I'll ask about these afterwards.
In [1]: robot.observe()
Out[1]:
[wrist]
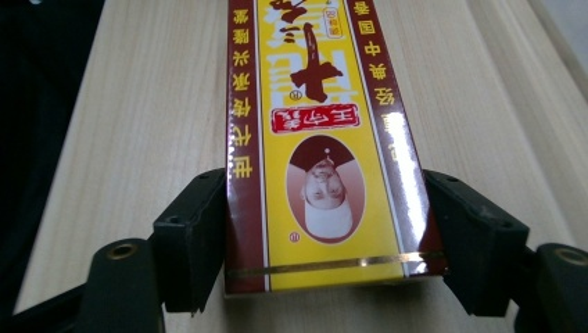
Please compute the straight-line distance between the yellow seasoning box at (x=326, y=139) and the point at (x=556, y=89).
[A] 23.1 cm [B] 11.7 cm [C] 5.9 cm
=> [B] 11.7 cm
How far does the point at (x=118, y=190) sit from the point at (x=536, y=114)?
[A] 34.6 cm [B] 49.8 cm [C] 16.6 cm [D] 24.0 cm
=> [C] 16.6 cm
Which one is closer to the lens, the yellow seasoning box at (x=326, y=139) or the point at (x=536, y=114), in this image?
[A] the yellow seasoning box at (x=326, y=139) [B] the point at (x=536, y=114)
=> [A] the yellow seasoning box at (x=326, y=139)
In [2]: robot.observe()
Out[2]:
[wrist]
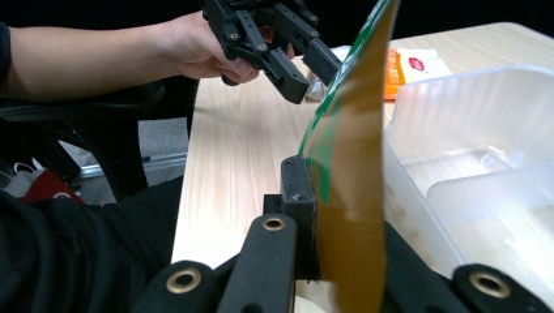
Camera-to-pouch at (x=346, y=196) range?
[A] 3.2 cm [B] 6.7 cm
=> [B] 6.7 cm
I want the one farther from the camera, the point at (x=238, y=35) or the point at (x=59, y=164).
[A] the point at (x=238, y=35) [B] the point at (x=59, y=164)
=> [B] the point at (x=59, y=164)
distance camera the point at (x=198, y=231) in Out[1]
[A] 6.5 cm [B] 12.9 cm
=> [A] 6.5 cm
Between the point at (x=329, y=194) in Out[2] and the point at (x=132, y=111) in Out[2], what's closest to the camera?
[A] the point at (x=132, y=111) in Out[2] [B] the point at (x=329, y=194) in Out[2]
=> [B] the point at (x=329, y=194) in Out[2]
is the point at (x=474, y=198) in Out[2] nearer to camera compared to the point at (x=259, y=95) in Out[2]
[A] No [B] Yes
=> [B] Yes
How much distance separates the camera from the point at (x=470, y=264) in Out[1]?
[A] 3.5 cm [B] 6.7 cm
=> [B] 6.7 cm
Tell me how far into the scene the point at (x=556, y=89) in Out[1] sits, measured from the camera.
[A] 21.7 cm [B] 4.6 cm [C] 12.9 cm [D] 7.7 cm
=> [C] 12.9 cm
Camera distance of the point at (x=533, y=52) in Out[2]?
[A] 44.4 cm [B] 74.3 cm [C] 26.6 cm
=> [A] 44.4 cm
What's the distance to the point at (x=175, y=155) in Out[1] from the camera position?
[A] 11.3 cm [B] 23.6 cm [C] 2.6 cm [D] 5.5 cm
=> [A] 11.3 cm
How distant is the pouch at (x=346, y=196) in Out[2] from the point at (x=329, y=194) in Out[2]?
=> 0.9 cm
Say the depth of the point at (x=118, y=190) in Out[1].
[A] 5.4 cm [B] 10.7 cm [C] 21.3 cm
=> [B] 10.7 cm
